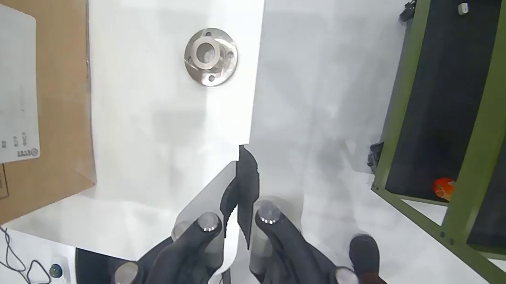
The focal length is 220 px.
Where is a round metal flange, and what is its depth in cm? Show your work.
Location: (211, 57)
Endpoints: (195, 80), (226, 33)
Size in the image = sqrt((226 - 195)**2 + (80 - 33)**2) = 56 px
Physical size ~ 5.5 cm
Depth = focal length * physical size / size in the image = 220 * 5.5 / 56 = 21.6 cm
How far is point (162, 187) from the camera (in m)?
0.275
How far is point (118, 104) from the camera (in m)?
0.263
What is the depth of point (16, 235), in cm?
111.7
